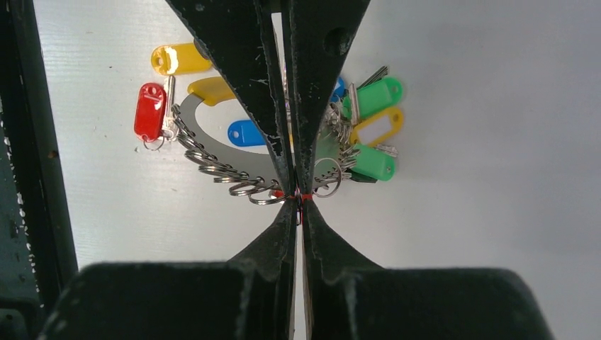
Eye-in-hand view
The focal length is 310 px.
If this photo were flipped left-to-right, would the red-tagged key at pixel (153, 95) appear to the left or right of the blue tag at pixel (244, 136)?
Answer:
right
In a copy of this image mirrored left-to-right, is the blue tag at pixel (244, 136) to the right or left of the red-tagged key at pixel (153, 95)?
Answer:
left
